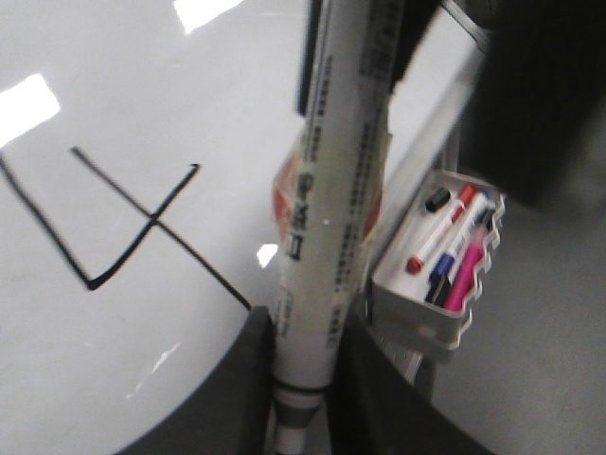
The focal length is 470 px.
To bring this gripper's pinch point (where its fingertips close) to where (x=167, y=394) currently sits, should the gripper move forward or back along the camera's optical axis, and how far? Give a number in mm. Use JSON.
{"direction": "forward", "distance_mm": 59}

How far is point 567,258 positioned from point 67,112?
5.315ft

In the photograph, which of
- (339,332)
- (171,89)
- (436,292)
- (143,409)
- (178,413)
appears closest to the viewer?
(178,413)

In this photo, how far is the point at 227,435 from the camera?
0.065 m

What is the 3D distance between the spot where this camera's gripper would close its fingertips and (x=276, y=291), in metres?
0.105

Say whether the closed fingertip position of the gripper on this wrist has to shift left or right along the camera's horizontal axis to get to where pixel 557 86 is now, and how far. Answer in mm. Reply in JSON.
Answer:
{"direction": "right", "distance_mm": 40}

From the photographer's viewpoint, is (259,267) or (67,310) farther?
(259,267)

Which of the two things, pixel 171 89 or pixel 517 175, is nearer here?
pixel 517 175

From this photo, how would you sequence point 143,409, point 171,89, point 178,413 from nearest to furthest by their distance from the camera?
1. point 178,413
2. point 143,409
3. point 171,89

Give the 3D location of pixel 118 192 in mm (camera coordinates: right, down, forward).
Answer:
(-78, -7, 198)

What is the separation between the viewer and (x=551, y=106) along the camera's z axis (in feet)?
0.245

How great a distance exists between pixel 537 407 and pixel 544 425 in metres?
0.044

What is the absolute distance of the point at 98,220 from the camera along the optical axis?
189 mm

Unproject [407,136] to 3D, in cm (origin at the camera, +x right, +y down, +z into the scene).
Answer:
(7.4, -5.1, 33.2)

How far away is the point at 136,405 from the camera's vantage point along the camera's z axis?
168 millimetres

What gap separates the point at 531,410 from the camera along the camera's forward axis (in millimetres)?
1147

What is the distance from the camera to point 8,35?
0.202 meters

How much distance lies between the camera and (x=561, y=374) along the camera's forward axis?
3.974 ft

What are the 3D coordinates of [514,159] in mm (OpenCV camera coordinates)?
(37, -9, 83)

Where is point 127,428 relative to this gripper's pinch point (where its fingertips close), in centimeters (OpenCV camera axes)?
(-6.1, 4.3, 4.8)

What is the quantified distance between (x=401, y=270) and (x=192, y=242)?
30.5 centimetres

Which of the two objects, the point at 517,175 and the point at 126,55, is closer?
the point at 517,175

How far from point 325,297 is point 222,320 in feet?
0.366

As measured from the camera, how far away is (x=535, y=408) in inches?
45.28

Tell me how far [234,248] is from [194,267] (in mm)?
22

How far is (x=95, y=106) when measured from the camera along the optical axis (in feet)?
0.687

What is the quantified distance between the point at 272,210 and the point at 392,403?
16.9cm
